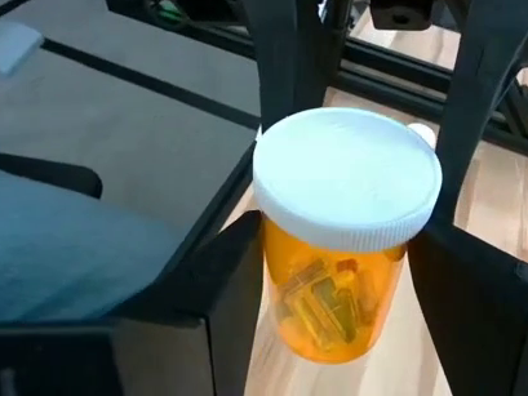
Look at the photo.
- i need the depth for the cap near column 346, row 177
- 0.087m
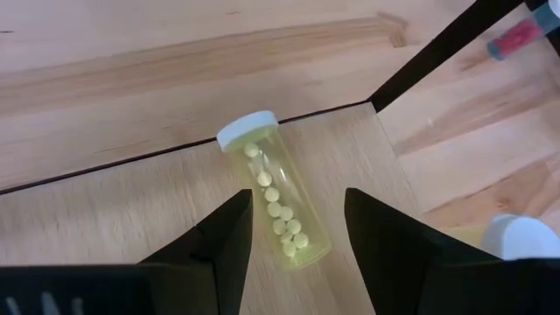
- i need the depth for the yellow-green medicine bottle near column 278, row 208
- 0.126m
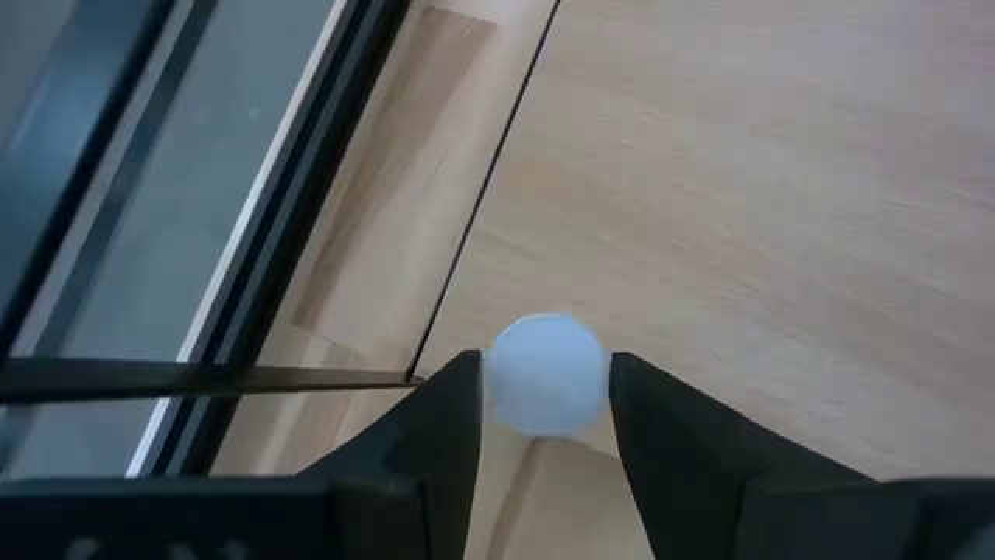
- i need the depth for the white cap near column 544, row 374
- 0.106m
